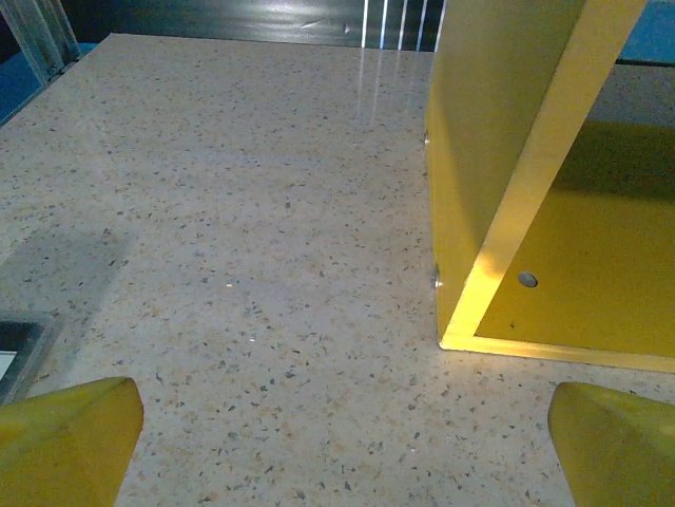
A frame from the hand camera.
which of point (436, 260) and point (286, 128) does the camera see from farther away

Point (286, 128) is the more distant one.

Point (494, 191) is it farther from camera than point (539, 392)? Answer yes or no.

no

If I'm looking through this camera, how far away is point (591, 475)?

78 millimetres or so.

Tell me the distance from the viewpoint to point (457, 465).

155 millimetres or so.

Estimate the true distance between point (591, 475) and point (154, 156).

Roughly 288 millimetres in a straight line.

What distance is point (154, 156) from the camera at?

About 280 millimetres from the camera.

